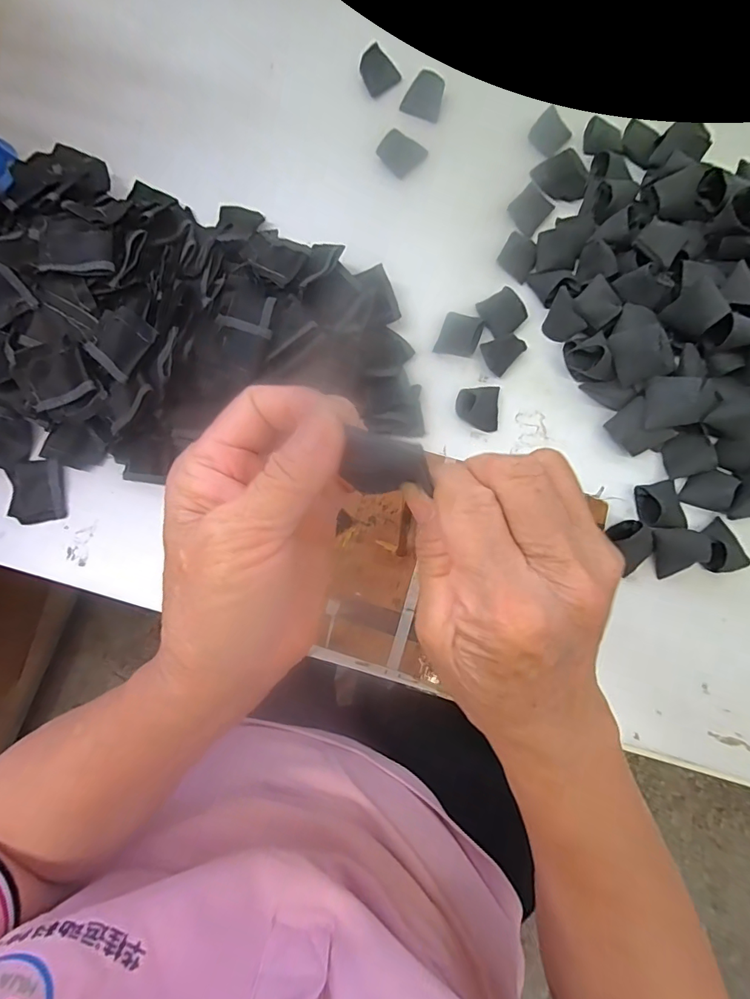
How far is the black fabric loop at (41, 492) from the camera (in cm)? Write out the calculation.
Edge pixels: (37, 459), (37, 524)
Real size ≈ 5.6 cm
Size in the image = 524 - 459 = 65 px
Focal length ≈ 450 px
Distance = focal length · real size / size in the image = 450 · 5.6 / 65 = 38.8 cm
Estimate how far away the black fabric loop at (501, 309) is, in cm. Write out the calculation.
Edge pixels: (484, 326), (522, 302)
Real size ≈ 4.1 cm
Size in the image = √((522 - 484)² + (326 - 302)²) = 45 px
Distance = focal length · real size / size in the image = 450 · 4.1 / 45 = 41.0 cm
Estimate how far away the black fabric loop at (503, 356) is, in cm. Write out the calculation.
Edge pixels: (523, 340), (492, 374)
Real size ≈ 4.1 cm
Size in the image = √((523 - 492)² + (374 - 340)²) = 46 px
Distance = focal length · real size / size in the image = 450 · 4.1 / 46 = 40.1 cm
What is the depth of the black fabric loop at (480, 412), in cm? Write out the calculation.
Edge pixels: (484, 386), (484, 432)
Real size ≈ 4.1 cm
Size in the image = 432 - 386 = 46 px
Distance = focal length · real size / size in the image = 450 · 4.1 / 46 = 40.1 cm
